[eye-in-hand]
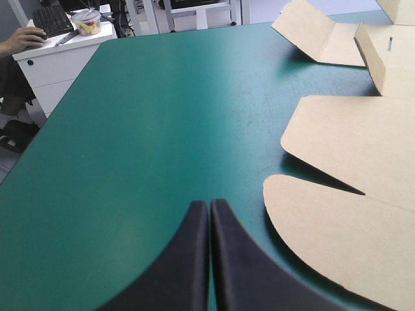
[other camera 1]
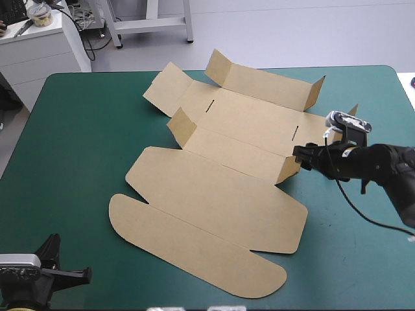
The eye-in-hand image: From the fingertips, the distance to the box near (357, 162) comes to 295mm.
